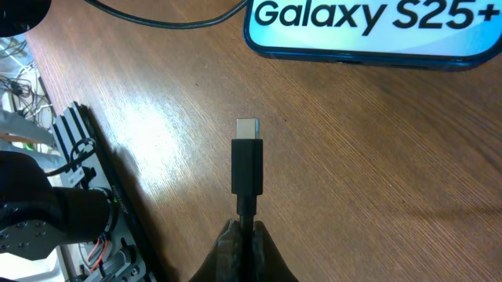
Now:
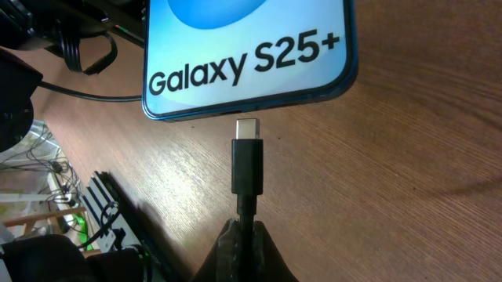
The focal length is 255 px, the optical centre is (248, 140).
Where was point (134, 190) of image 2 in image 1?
[114, 133]
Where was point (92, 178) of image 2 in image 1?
[68, 108]
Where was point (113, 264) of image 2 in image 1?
[81, 202]
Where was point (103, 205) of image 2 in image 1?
[76, 140]
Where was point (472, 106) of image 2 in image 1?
[478, 141]
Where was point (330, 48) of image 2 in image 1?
[486, 20]
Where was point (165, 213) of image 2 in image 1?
[143, 165]
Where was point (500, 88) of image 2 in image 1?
out of view
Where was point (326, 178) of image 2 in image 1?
[322, 171]
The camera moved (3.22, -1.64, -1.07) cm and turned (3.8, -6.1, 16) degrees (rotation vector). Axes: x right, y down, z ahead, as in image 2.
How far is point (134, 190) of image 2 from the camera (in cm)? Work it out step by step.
In image 1: (114, 133)
Lens distortion: small
With the camera's turn undone = (114, 133) rotated by (-3.8, 6.1, -16) degrees = (151, 182)
Shift in x = 151 - 134 = 17 px
Pixels from centre = 151 - 248 = -97 px
Depth = (focal length * move right - pixels from centre * move ahead) / shift = (255 * 3.22 - (-97) * (-1.07)) / 17 = (821.1 - 103.79) / 17 = 717.31 / 17 = 42.2 cm
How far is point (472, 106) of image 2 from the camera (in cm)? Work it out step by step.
In image 1: (478, 141)
Lens distortion: small
With the camera's turn undone = (478, 141) rotated by (-3.8, 6.1, -16) degrees = (523, 85)
Shift in x = 523 - 472 = 51 px
Pixels from centre = 523 - 248 = 275 px
Depth = (focal length * move right - pixels from centre * move ahead) / shift = (255 * 3.22 - 275 * (-1.07)) / 51 = (821.1 - (-294.25)) / 51 = 1115.35 / 51 = 21.9 cm
